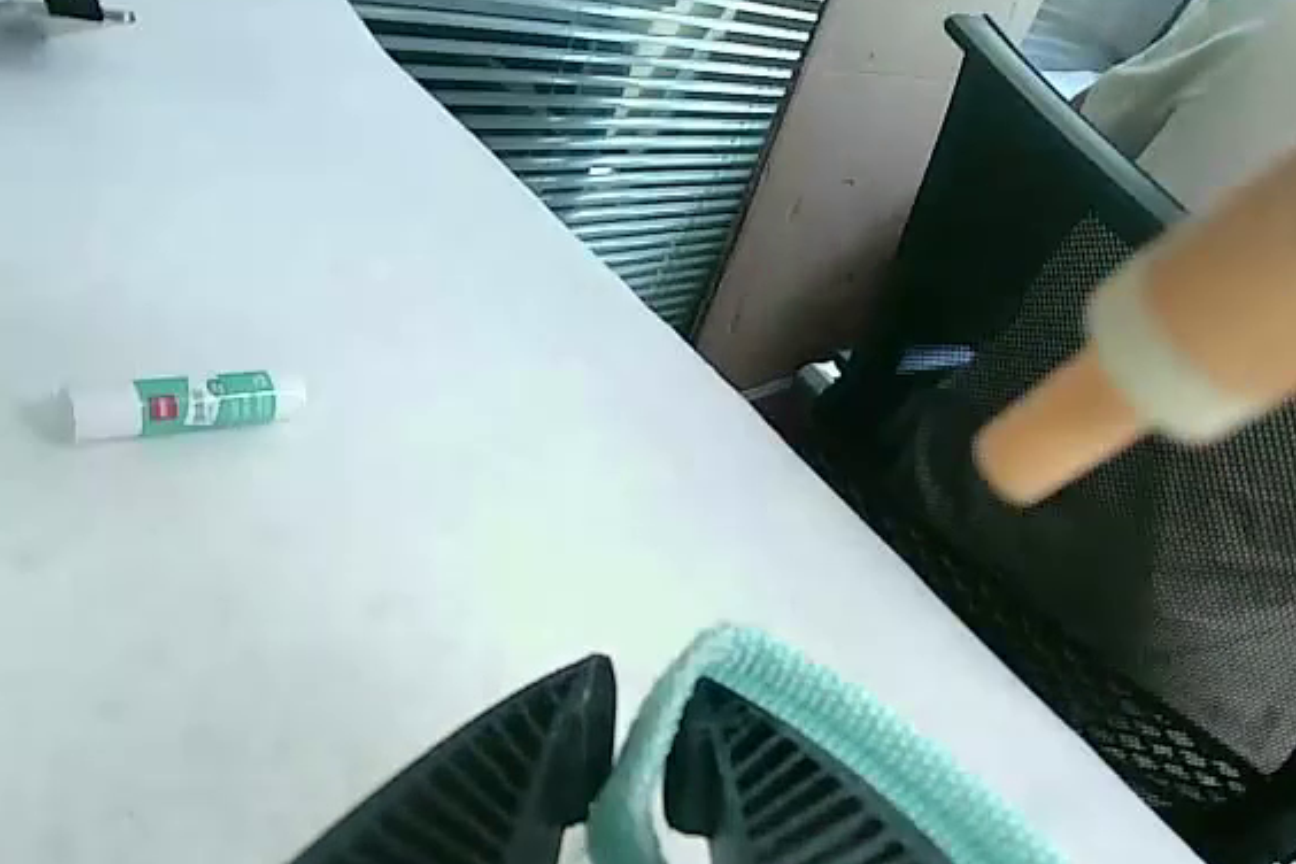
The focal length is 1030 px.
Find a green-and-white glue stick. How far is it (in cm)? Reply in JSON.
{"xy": [226, 400], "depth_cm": 29.2}
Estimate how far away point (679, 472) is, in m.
0.353
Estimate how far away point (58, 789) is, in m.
0.231
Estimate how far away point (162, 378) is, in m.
0.288
